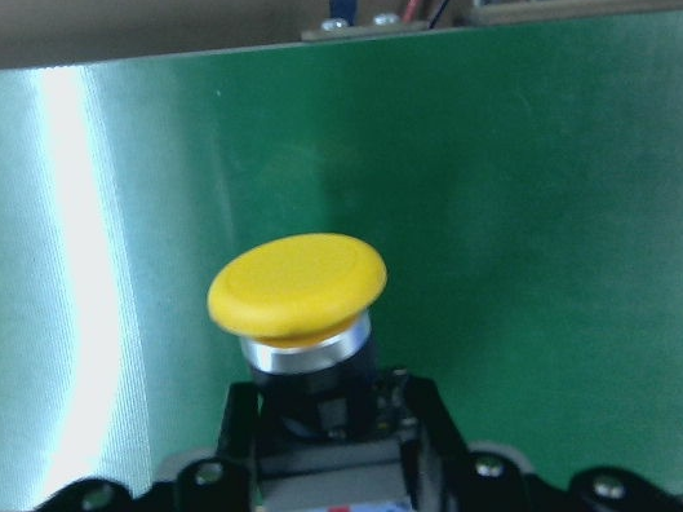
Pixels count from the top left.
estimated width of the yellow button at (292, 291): 4.2 cm.
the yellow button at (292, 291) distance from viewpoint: 14.1 cm.
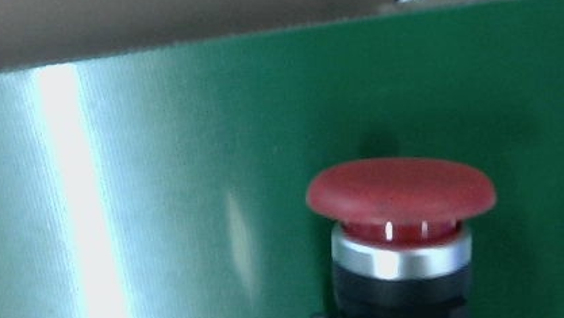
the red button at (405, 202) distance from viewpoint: 13.7 cm.
